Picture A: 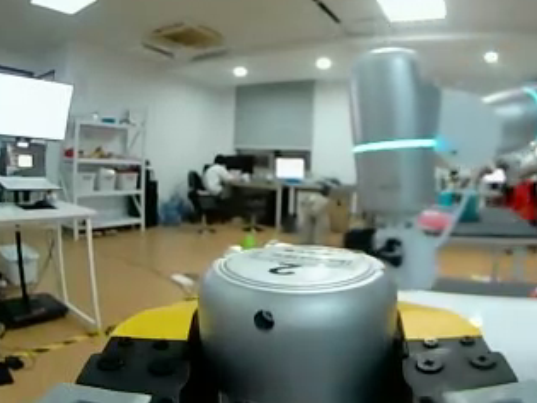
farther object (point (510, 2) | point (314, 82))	Point (314, 82)
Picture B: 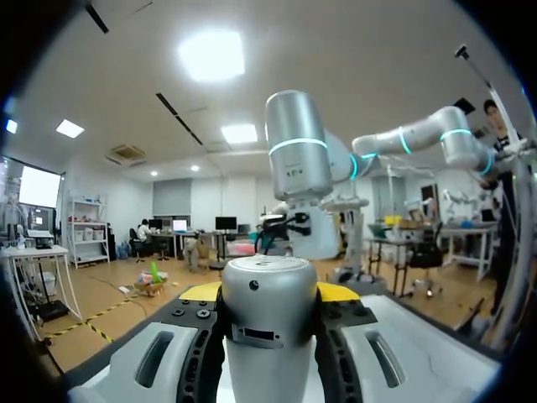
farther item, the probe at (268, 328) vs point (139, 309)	Point (139, 309)
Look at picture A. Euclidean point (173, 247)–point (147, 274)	3 ft
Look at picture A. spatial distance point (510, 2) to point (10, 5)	17 ft
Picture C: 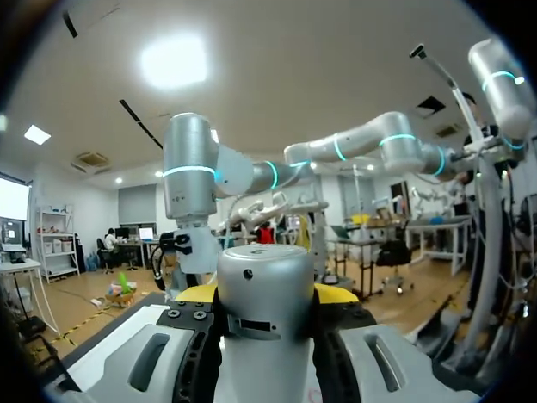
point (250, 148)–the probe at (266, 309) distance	13 ft
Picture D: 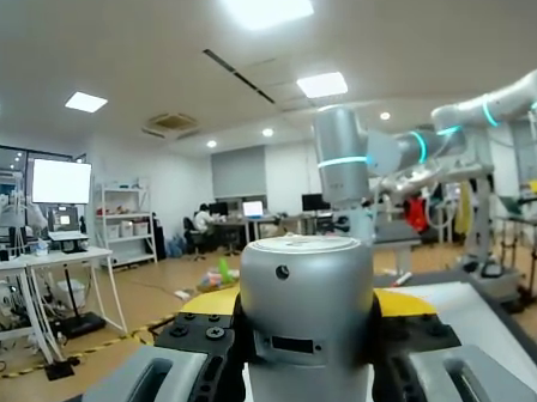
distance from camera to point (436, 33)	6 ft
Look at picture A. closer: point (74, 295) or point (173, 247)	Point (74, 295)
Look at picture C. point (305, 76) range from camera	6 ft
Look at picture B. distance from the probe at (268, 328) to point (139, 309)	8 ft
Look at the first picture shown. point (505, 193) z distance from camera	13 ft
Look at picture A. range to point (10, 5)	9 ft
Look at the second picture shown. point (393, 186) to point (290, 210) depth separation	13 ft
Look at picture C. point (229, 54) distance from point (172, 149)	6 ft
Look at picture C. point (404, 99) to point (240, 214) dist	10 ft
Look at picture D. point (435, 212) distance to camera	13 ft
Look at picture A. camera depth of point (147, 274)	10 ft
